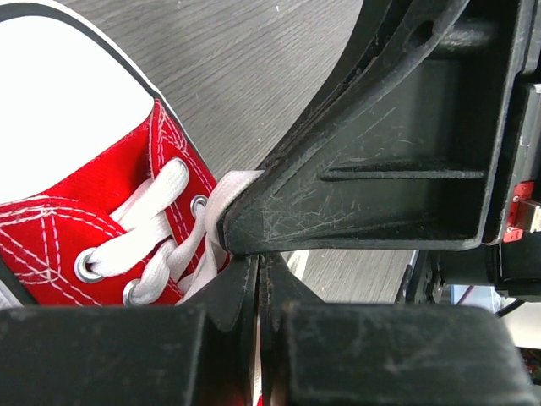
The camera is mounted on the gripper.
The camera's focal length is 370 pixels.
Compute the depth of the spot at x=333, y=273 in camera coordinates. Roughly 28.6 cm
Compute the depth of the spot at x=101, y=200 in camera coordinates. Roughly 10.8 cm
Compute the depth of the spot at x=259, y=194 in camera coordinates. Roughly 10.9 cm
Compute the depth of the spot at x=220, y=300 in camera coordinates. Roughly 8.6 cm
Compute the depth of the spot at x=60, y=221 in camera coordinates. Roughly 9.5 cm
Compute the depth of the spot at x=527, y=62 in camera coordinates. Roughly 9.8 cm
